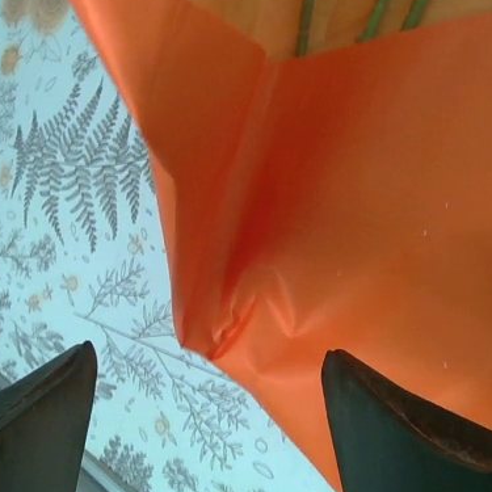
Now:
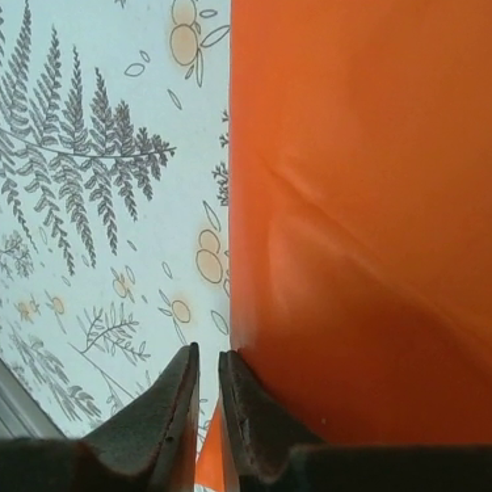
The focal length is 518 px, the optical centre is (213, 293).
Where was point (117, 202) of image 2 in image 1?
[143, 186]
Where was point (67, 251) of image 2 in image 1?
[93, 234]
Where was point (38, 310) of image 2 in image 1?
[50, 295]
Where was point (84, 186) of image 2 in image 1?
[119, 183]
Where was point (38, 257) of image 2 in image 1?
[63, 249]
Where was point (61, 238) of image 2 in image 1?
[89, 226]
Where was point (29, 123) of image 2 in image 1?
[82, 153]
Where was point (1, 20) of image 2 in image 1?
[78, 94]
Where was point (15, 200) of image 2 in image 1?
[53, 210]
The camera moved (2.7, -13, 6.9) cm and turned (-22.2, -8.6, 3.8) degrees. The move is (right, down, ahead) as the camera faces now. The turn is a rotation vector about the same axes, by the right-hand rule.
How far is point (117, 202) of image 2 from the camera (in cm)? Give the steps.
Match in image 1: (143, 186)
Lens distortion: small
Corrected for the turn = (143, 186) rotated by (22.2, 8.6, -3.8) degrees = (201, -49)
Disparity in y = -49 - 202 = -251 px
Pixels from centre = -49 - 293 = -342 px
Depth = (focal length · move down - pixels from centre · move ahead) / disparity = (518 · (-13) - (-342) · 6.9) / (-251) = (-6734 - (-2359.8)) / (-251) = -4374.2 / (-251) = 17.4 cm
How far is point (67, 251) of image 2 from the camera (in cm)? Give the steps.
Match in image 1: (93, 234)
Lens distortion: small
Corrected for the turn = (93, 234) rotated by (22.2, 8.6, -3.8) degrees = (153, 21)
Disparity in y = 21 - 251 = -230 px
Pixels from centre = 21 - 293 = -272 px
Depth = (focal length · move down - pixels from centre · move ahead) / disparity = (518 · (-13) - (-272) · 6.9) / (-230) = (-6734 - (-1876.8)) / (-230) = -4857.2 / (-230) = 21.1 cm
